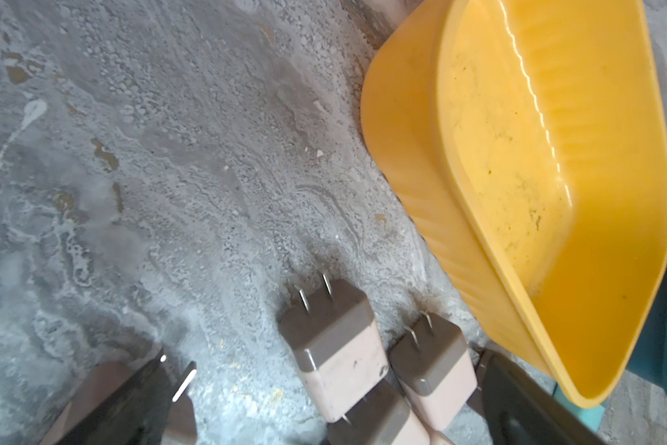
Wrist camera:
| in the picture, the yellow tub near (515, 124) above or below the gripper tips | Above. |
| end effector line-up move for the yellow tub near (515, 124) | 0.135 m right; 0.023 m up. |
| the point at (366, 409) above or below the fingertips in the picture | Below. |
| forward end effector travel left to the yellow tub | 0.158 m. |
